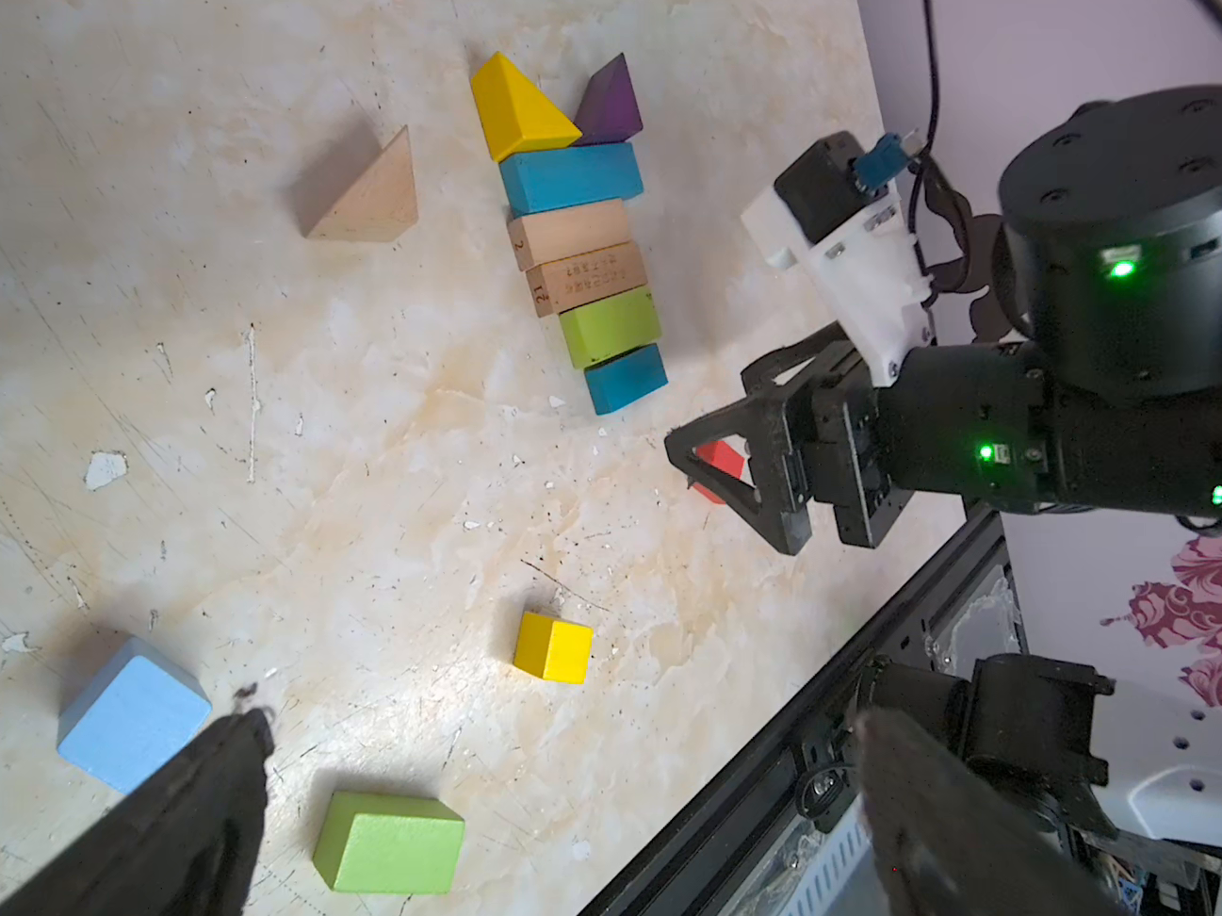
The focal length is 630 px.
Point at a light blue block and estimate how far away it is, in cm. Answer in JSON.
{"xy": [133, 718], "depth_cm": 19.2}
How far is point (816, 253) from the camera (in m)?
0.258
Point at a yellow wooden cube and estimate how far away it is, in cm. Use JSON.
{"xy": [554, 644], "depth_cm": 29.3}
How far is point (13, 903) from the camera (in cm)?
6.3
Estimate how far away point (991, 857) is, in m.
0.068
